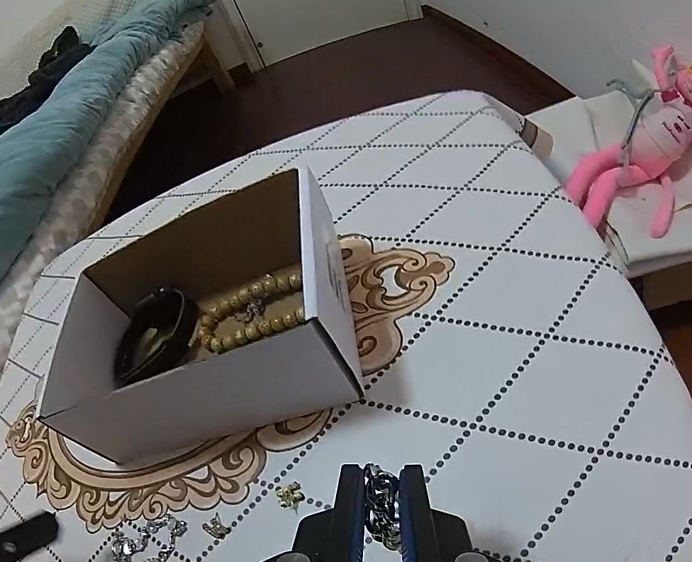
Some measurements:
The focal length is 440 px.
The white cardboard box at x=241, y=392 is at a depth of 19.9 cm.
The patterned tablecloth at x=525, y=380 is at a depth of 19.7 cm.
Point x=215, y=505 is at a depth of 20.4 cm.
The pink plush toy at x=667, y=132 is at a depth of 53.9 cm.
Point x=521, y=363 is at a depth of 20.4 cm.
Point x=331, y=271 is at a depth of 22.8 cm.
